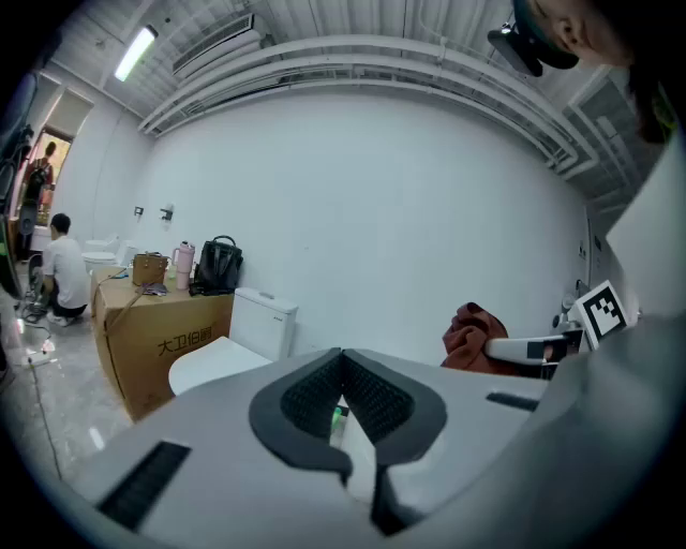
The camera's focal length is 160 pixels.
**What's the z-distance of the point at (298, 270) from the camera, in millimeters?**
989

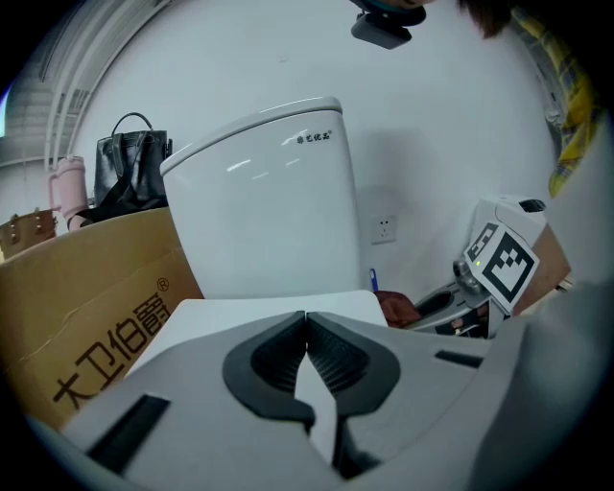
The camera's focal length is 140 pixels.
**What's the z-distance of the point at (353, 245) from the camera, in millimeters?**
221

